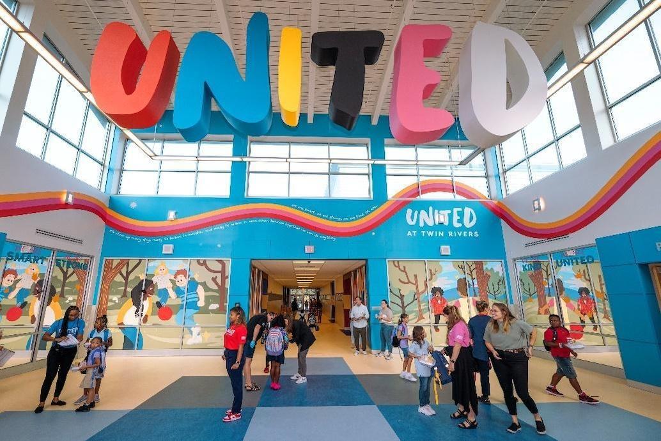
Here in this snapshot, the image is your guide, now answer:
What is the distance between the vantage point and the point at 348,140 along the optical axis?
34.8ft

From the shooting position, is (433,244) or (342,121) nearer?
(342,121)

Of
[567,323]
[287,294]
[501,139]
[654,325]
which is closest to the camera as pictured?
[501,139]

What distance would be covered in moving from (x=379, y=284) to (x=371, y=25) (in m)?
6.98

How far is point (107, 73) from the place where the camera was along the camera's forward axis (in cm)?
324

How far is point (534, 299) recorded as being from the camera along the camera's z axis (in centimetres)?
858

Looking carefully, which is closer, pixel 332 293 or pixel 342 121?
pixel 342 121

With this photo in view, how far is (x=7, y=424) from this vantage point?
3877mm

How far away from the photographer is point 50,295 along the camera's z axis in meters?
7.31

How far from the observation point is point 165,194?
9.53 metres

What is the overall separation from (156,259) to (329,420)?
23.7 ft

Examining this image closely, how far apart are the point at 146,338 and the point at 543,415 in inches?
359

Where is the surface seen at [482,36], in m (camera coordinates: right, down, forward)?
(1.72, -2.08, 3.44)

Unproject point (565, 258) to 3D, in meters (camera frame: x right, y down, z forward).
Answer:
(5.86, 0.95, 7.57)

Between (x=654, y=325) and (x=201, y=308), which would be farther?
(x=201, y=308)

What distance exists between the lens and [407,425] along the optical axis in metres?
3.86

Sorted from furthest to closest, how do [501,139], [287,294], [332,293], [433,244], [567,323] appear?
[287,294] > [332,293] > [433,244] > [567,323] > [501,139]

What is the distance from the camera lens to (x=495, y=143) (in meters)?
3.33

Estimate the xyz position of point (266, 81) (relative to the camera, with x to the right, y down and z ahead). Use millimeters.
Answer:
(-737, -1595, 3482)

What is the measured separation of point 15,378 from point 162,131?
24.0 ft

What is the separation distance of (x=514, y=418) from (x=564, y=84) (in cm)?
450

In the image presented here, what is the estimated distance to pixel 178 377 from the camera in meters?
6.14

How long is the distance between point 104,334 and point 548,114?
444 inches
